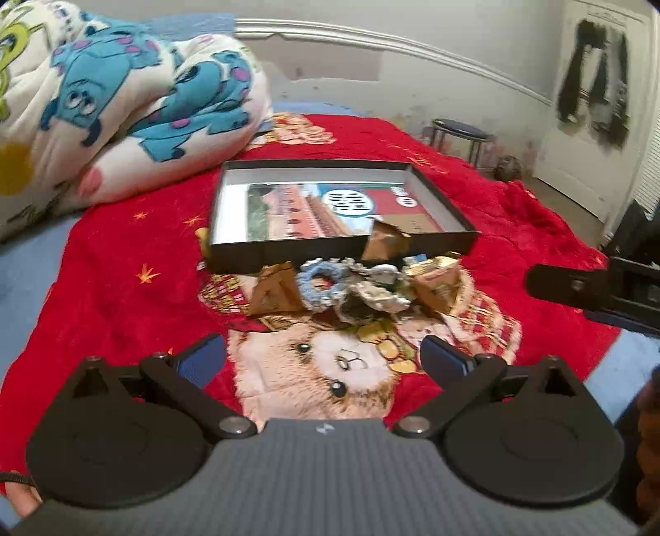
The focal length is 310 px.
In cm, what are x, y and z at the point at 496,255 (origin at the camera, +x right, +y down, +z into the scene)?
(23.1, -0.9, 37.4)

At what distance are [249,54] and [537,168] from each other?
3.003 m

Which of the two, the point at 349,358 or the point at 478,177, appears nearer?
the point at 349,358

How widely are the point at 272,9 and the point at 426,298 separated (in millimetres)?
1305

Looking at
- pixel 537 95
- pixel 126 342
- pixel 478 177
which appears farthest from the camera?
pixel 537 95

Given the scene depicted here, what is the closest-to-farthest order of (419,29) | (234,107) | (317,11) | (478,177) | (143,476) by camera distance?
(143,476) < (234,107) < (478,177) < (317,11) < (419,29)

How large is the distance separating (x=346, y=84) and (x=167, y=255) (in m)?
1.318

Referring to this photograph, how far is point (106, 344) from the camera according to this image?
21.2 cm

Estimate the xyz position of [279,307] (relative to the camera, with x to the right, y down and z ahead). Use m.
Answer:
(-0.043, 0.041, 0.277)

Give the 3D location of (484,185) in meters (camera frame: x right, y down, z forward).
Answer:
(0.318, -0.153, 0.545)

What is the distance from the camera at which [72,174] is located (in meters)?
0.340

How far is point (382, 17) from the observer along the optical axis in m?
1.125

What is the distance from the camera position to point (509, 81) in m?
1.676

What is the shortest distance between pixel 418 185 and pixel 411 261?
0.846 ft

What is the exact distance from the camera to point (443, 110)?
5.286 ft

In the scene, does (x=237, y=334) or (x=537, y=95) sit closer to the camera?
(x=237, y=334)

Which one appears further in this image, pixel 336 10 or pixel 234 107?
pixel 336 10

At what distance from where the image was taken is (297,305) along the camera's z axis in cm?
28.3

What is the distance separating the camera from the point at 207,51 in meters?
0.469

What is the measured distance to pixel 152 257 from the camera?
0.304 meters

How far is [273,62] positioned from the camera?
1093 millimetres

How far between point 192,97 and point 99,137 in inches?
6.78

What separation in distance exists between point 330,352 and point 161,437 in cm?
20.3
